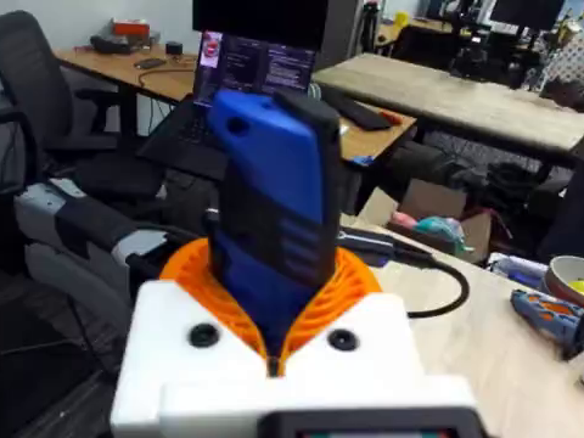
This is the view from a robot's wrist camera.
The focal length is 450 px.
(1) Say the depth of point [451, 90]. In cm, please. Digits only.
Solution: 241.0
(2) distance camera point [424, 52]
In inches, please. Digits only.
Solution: 165.2
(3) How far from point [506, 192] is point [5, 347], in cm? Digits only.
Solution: 259.8
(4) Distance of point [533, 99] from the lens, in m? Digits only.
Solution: 2.499
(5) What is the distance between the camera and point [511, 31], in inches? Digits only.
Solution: 167.2
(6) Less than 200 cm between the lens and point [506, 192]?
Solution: no
